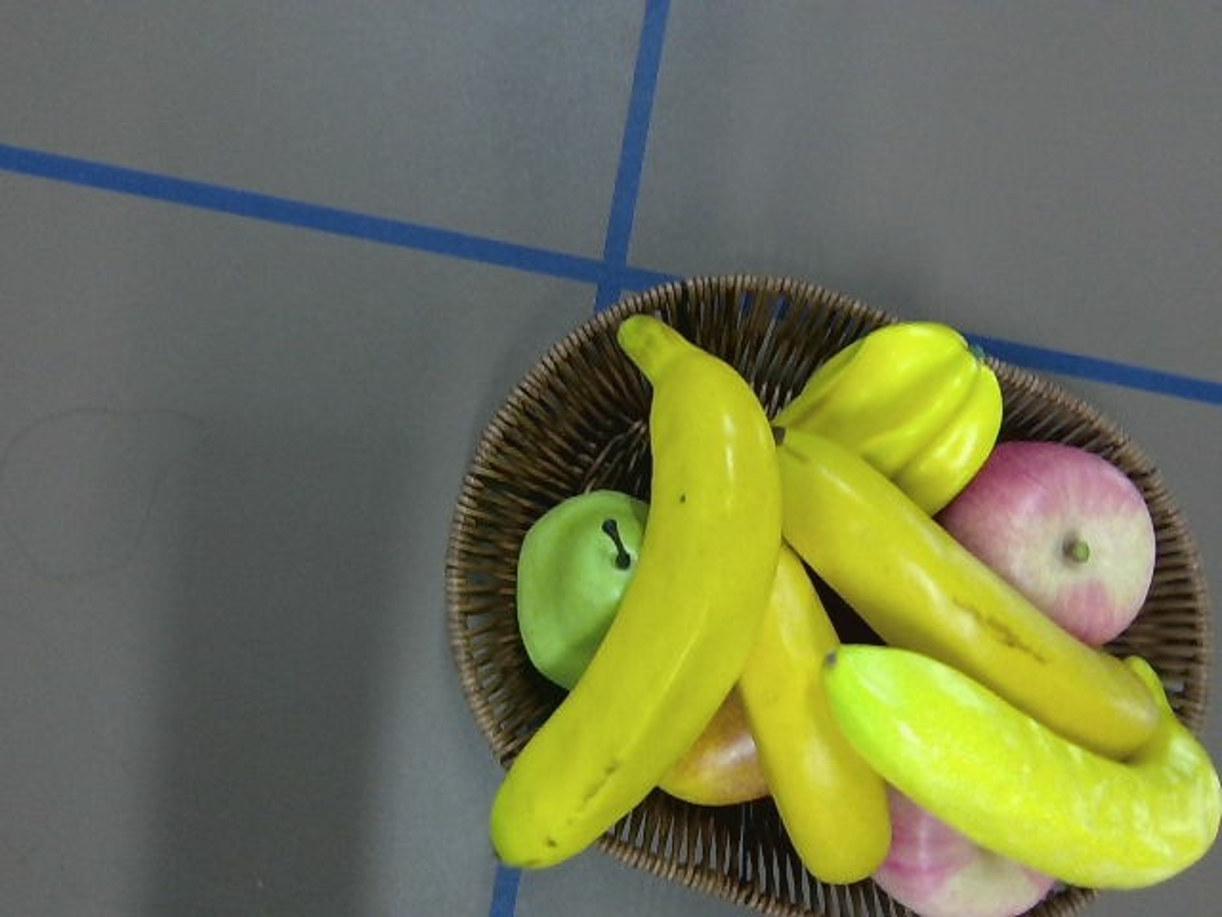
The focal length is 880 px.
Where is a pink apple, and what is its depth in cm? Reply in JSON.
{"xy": [1051, 514], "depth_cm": 31.0}
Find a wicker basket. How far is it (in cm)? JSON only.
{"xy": [569, 434], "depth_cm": 35.6}
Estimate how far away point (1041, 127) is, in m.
0.40
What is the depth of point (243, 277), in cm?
36.3
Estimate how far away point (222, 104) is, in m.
0.36
